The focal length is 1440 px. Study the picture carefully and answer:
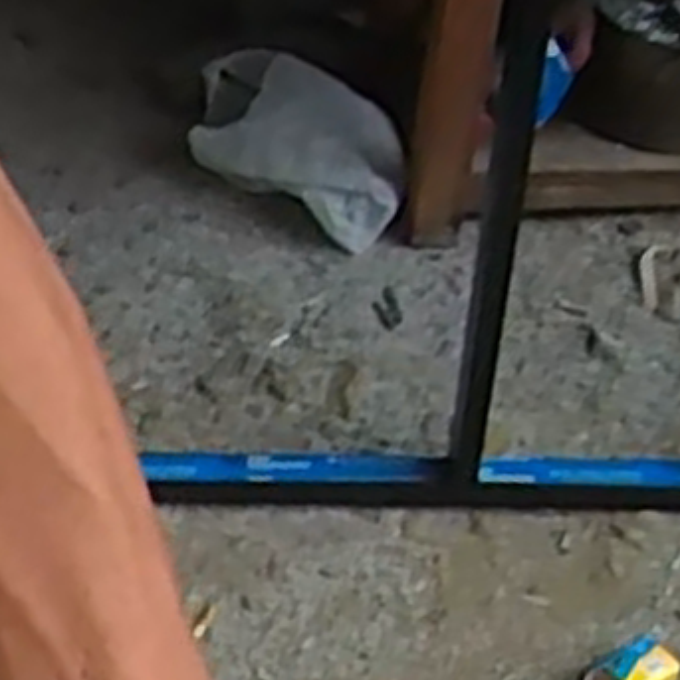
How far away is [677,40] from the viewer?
1864 mm

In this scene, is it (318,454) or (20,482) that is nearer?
(20,482)

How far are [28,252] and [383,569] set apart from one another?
1214 millimetres

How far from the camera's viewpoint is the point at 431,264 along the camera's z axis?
177.9 centimetres

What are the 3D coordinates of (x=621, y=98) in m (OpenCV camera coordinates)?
(0.347, -0.298, 1.804)

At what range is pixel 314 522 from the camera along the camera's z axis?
148.4 cm

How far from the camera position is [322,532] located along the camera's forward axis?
4.849 feet

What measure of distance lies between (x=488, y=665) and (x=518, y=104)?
69.9cm

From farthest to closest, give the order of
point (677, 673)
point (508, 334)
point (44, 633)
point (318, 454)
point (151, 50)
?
point (151, 50) → point (508, 334) → point (318, 454) → point (677, 673) → point (44, 633)

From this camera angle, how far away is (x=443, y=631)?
140.4 cm

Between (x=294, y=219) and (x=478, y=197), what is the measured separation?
232 millimetres

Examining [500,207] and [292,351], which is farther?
[500,207]

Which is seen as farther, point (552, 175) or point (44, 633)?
point (552, 175)

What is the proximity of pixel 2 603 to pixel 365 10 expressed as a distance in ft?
5.754

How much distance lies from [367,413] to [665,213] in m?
0.519

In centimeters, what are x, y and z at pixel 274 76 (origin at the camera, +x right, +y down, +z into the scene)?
(-8.4, -33.6, 183.7)

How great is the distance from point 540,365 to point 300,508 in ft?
1.172

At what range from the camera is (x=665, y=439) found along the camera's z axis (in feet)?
5.208

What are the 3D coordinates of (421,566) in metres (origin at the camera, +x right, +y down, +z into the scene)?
(0.081, 0.227, 1.456)

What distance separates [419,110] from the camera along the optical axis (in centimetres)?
173.9

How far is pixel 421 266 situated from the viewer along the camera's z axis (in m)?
1.774

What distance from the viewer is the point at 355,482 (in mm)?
1500

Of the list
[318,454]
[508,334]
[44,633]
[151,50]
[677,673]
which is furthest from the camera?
[151,50]
